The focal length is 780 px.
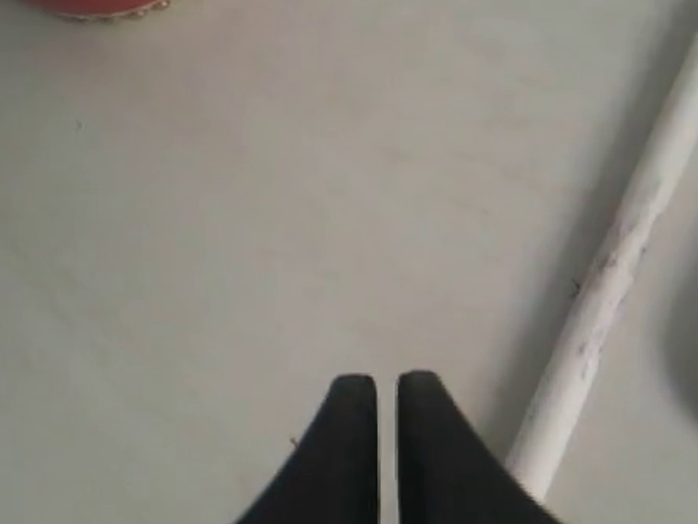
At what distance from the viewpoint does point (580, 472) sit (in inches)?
3.43

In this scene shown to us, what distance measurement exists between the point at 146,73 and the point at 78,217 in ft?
0.218

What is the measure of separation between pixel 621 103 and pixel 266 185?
0.438 feet

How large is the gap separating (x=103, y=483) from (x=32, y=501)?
28mm

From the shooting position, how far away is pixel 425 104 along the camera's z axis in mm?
289

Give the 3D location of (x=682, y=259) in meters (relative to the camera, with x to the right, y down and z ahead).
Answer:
(0.107, -0.001, 0.249)

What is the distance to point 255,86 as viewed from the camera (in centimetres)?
31.2

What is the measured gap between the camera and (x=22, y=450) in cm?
29.7

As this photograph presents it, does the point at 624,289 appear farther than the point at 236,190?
No

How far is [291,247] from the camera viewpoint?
11.36 inches

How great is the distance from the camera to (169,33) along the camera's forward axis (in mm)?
330

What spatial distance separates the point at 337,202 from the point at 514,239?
6.7 centimetres

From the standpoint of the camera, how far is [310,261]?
0.285m

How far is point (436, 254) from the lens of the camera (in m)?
0.272

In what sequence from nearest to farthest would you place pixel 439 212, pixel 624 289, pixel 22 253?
1. pixel 624 289
2. pixel 439 212
3. pixel 22 253

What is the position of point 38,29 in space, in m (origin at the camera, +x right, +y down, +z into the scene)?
(-0.138, -0.104, 0.349)

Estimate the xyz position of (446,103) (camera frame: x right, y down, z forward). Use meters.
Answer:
(0.036, -0.059, 0.287)

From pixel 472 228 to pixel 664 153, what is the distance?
6.8 cm

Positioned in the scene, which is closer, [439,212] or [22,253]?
[439,212]

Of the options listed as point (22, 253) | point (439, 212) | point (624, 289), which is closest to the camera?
point (624, 289)

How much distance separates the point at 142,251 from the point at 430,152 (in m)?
0.118

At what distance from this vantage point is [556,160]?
26.9 centimetres
